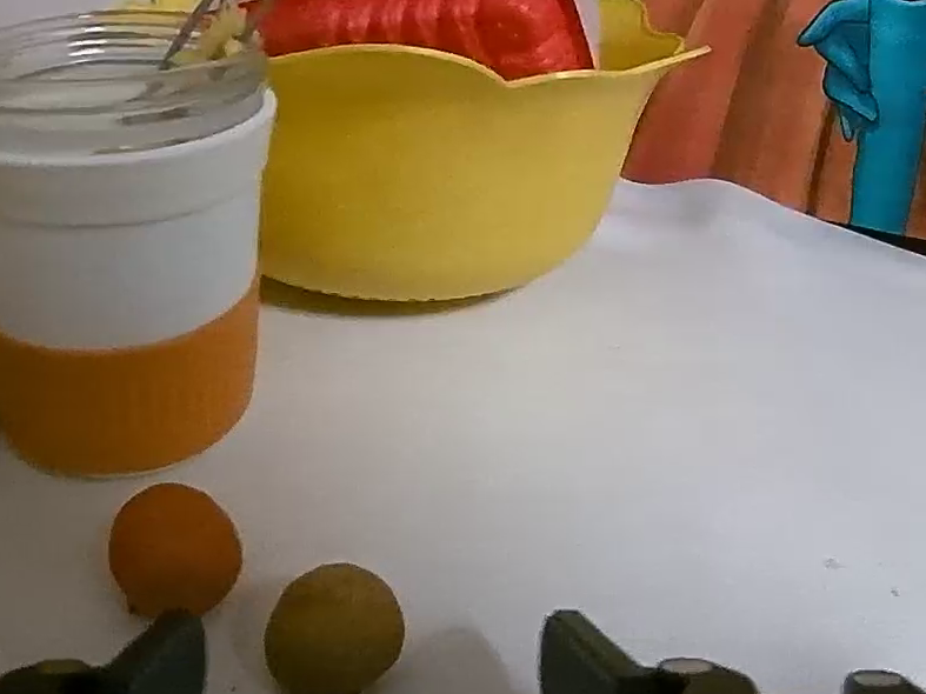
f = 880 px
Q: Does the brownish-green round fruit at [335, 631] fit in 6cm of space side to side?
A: yes
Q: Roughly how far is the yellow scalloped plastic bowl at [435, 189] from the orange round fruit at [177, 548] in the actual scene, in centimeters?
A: 13.4cm
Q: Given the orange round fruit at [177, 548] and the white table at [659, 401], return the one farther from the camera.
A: the white table
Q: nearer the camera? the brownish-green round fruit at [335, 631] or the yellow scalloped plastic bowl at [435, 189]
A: the brownish-green round fruit
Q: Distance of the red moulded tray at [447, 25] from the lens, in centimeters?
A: 26.0cm
